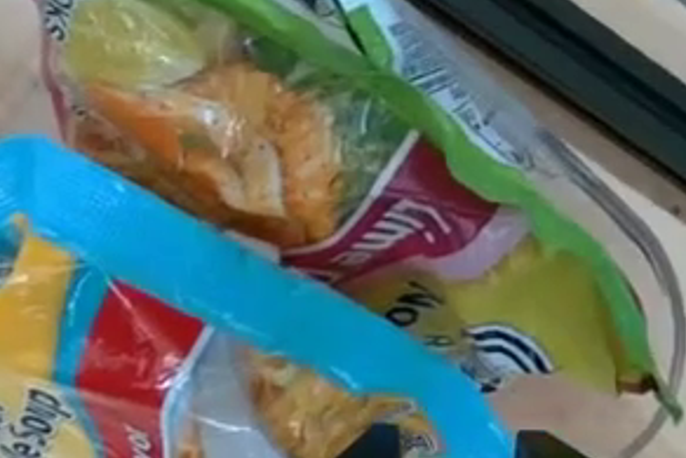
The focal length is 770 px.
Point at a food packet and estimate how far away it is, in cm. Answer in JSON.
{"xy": [240, 92], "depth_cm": 10.8}
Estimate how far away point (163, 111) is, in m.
0.11
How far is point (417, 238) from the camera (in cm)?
11.8
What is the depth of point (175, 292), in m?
0.12
